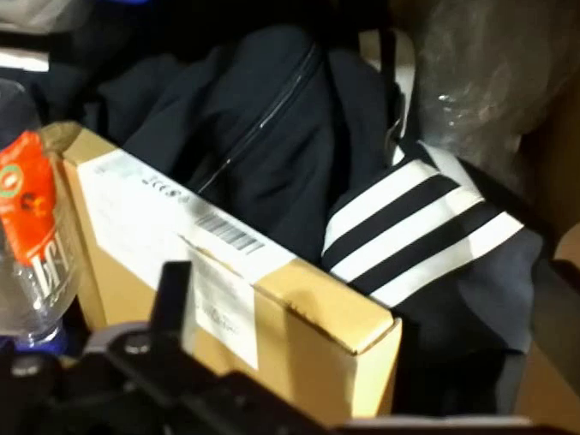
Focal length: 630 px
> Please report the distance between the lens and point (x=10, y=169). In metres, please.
0.292 metres
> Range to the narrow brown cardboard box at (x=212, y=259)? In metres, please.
0.249 metres
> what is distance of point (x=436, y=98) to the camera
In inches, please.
12.0 inches
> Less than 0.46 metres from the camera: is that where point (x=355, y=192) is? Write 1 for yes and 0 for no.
1
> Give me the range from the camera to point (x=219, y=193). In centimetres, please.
29.0 centimetres
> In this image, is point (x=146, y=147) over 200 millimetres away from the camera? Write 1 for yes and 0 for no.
1
